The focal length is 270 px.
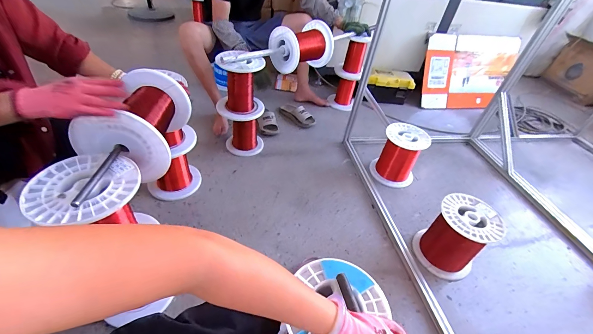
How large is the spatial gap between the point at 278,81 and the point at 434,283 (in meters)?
1.480

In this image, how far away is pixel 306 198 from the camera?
118.8 centimetres

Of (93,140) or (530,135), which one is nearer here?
(93,140)

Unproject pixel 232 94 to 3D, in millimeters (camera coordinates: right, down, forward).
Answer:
(-272, -306, 1157)

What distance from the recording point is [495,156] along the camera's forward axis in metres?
1.505

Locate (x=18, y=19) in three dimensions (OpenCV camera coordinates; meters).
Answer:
(-0.726, -0.384, 0.701)

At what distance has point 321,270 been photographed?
0.489 m

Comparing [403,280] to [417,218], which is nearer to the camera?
[403,280]

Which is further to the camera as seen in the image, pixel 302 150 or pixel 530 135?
pixel 530 135

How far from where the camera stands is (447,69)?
6.134 ft

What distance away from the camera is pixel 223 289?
0.277m

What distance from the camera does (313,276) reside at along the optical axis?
0.481 metres

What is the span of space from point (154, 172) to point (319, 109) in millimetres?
1220

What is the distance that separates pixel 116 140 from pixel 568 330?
4.769 feet

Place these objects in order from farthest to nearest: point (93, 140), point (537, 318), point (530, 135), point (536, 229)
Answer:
point (530, 135) > point (536, 229) > point (537, 318) > point (93, 140)

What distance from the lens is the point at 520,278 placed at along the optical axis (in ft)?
3.347

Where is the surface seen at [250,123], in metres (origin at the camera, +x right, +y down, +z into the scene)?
(-0.204, -0.194, 1.206)

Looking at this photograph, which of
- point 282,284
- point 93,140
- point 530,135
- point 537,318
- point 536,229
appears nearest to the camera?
point 282,284

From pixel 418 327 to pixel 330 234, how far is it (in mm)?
399

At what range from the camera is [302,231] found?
1057mm

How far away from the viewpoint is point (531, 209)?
1292 millimetres

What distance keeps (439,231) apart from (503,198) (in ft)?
1.912

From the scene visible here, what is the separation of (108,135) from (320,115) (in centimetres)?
121.9
